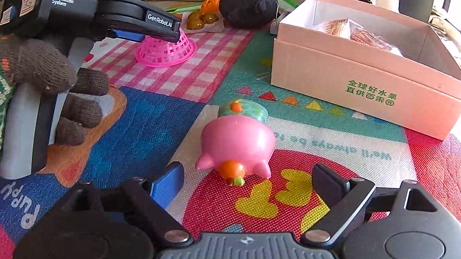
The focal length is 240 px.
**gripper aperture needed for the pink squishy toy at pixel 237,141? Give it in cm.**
Best guess: 4.6 centimeters.

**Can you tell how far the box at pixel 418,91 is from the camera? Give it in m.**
It's about 0.172 meters away.

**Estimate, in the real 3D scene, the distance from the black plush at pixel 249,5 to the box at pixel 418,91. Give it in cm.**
I'd say 25.3 centimeters.

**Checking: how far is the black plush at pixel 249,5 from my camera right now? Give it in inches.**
Estimated at 12.8 inches.

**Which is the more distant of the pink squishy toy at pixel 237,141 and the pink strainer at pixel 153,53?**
The farther one is the pink strainer.

